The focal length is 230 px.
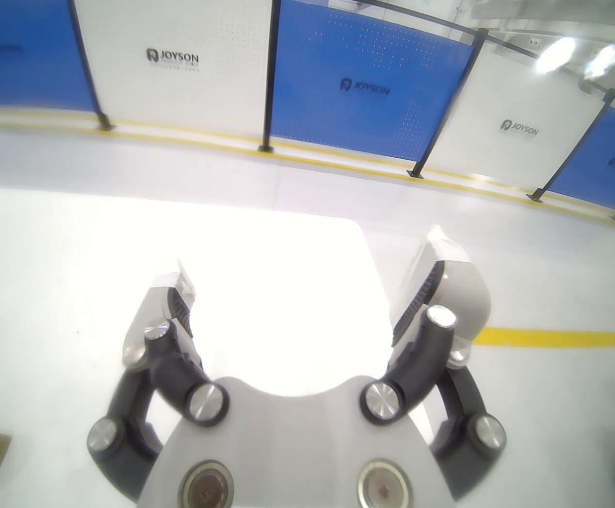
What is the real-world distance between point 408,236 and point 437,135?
1091mm

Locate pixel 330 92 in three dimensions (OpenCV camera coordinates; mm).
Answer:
(178, -1251, 1733)

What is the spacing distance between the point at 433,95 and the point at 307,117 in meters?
1.010

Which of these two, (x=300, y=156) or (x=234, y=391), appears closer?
(x=234, y=391)

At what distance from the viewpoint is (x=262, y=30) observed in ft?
4.802

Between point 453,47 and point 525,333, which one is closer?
point 525,333

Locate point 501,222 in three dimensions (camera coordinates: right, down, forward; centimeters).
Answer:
(164.0, -26.5, 191.1)

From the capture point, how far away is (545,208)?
89.27 inches

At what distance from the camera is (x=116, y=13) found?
4.425 feet

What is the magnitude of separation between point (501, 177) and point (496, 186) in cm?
9.5

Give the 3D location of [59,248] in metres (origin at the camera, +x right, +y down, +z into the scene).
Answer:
(-0.366, -0.007, 0.319)

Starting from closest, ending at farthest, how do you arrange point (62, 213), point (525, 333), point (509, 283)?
1. point (62, 213)
2. point (525, 333)
3. point (509, 283)

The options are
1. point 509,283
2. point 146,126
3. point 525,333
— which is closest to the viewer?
point 525,333

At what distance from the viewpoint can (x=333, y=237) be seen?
0.435 m

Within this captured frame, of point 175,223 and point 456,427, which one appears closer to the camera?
point 456,427

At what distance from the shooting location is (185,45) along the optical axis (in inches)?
59.35

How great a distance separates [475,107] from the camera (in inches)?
70.30

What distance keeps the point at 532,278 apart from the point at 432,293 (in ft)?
6.724

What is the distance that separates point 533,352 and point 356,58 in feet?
6.955

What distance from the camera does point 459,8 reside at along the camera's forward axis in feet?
4.497

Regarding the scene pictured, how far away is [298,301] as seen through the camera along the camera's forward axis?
32.8 cm

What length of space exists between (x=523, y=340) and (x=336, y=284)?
1411 millimetres

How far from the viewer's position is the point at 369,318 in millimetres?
327
